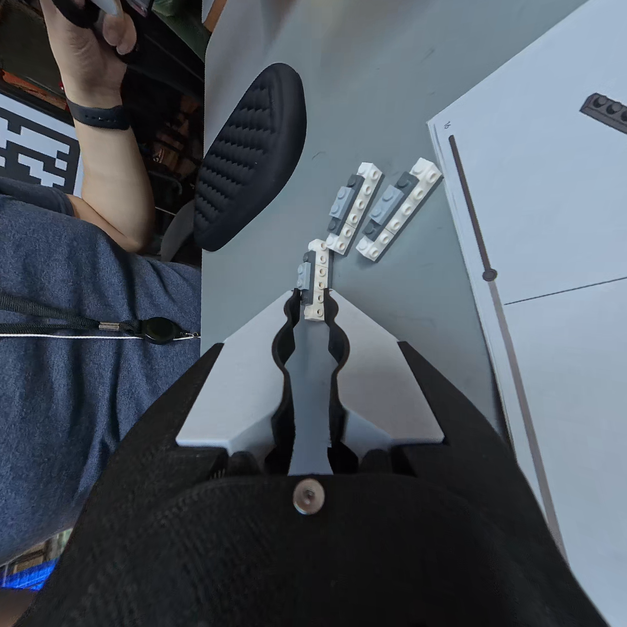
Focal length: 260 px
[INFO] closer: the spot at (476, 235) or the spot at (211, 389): spot at (211, 389)
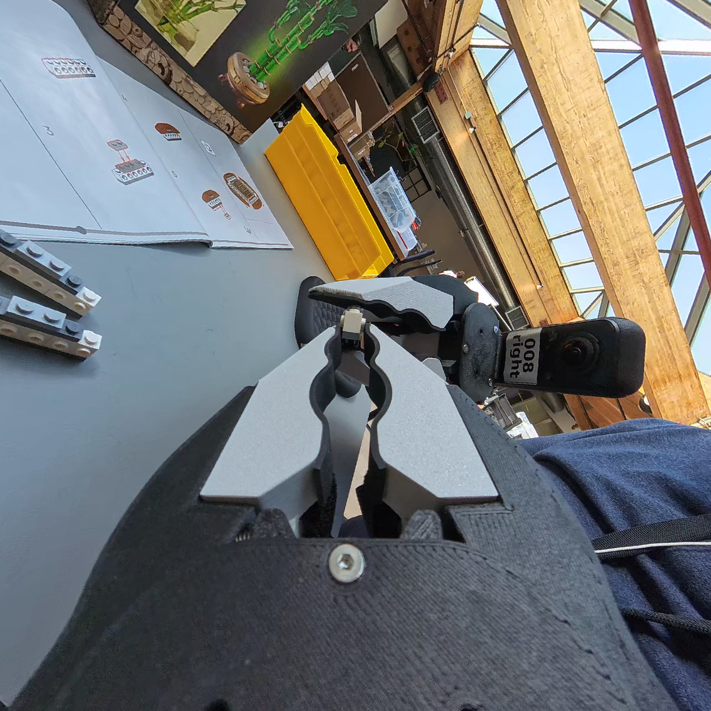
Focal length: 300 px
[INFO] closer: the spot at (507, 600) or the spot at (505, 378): spot at (507, 600)
